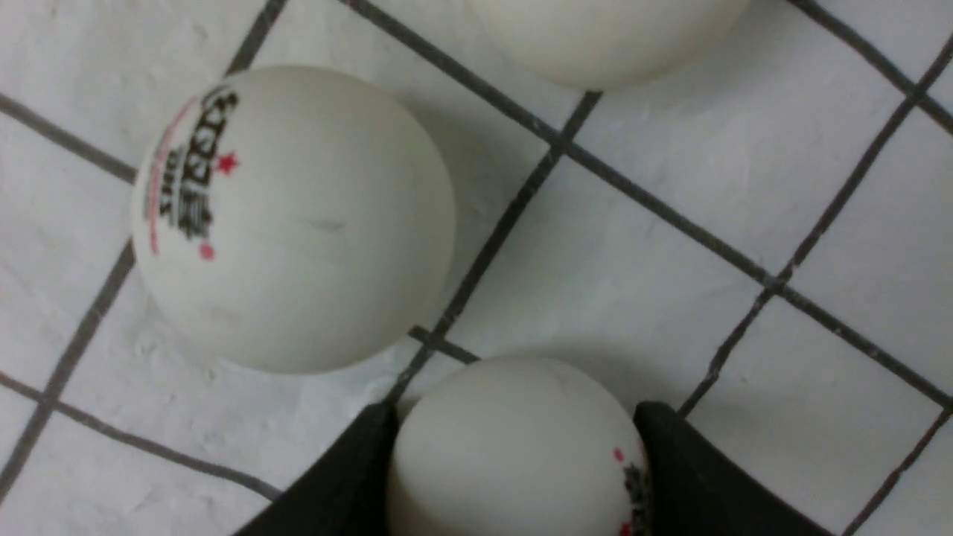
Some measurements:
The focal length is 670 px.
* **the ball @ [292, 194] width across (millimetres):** 37
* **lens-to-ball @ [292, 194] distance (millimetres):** 70
